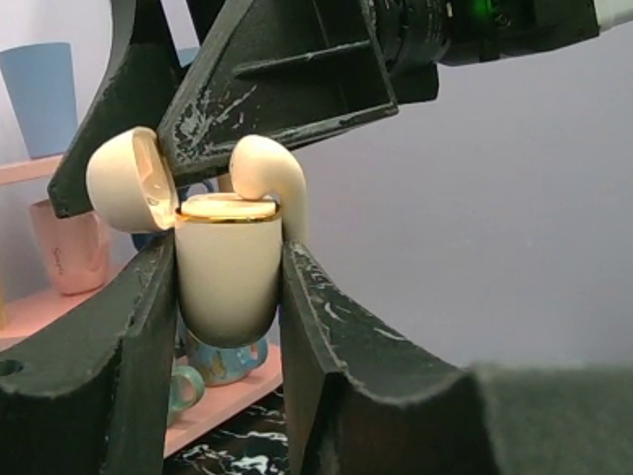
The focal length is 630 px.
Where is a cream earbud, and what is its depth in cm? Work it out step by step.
Pixel: (266, 169)
Edge pixels: (234, 146), (308, 214)
Size in pixels = sqrt((308 - 234)**2 + (214 - 146)**2) = 100 px
Physical size ~ 2.2 cm
Distance from the camera = focal length * physical size / size in pixels = 630 * 2.2 / 100 = 13.9 cm
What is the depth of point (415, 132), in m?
0.844
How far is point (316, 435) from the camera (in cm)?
7.2
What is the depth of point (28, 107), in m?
0.736
